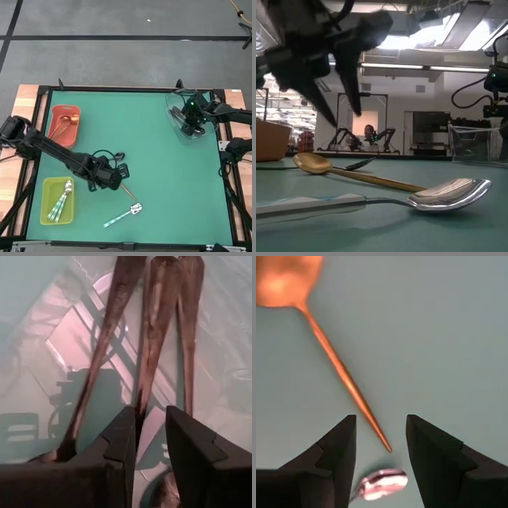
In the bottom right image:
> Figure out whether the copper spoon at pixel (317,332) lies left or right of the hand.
left
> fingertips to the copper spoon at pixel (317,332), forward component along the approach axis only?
Something like 0.042 m.
